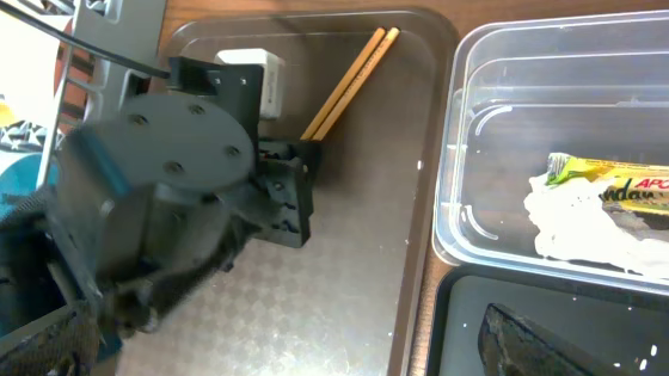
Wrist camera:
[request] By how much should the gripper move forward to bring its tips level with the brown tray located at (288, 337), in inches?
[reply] 7in
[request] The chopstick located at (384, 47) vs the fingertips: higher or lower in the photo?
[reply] higher
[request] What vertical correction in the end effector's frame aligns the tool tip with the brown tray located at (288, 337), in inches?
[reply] down 7in
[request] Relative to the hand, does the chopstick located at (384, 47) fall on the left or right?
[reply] right
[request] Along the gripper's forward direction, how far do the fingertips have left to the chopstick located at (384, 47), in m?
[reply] 0.28m
